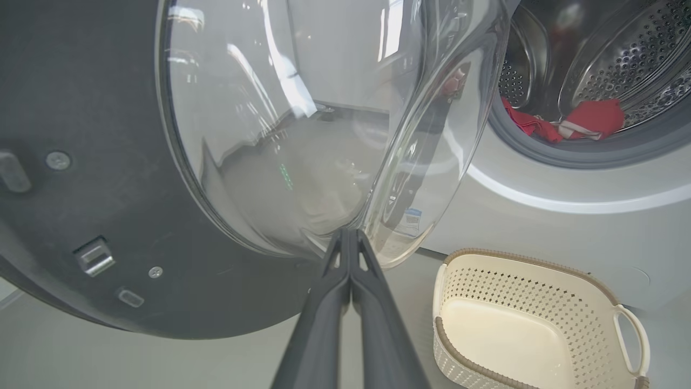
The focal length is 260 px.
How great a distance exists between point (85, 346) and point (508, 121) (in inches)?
33.44

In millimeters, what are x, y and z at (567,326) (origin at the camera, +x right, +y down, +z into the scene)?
(396, 214, 456)

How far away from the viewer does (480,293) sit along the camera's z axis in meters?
0.50

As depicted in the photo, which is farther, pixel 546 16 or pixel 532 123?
pixel 546 16

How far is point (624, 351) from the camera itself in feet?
1.15

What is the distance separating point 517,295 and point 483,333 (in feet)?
0.31

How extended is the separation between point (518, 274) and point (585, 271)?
0.14 meters

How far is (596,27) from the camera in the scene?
1.611ft

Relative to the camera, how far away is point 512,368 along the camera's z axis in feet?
1.44

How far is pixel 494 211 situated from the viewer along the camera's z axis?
0.47 metres

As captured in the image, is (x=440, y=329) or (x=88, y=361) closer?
(x=440, y=329)

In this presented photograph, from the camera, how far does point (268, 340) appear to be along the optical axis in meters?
0.49

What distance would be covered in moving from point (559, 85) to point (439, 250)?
43.5 centimetres

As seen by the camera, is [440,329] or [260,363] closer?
[440,329]

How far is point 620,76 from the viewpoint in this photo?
0.51m

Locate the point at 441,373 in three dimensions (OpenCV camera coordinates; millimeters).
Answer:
(160, 282, 438)

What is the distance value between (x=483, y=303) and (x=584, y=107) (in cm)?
37.9

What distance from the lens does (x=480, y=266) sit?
1.527ft

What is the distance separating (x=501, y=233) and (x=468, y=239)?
6.2 centimetres

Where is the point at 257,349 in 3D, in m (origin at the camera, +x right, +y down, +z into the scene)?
(-0.164, 0.265, 0.482)

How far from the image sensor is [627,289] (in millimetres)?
461
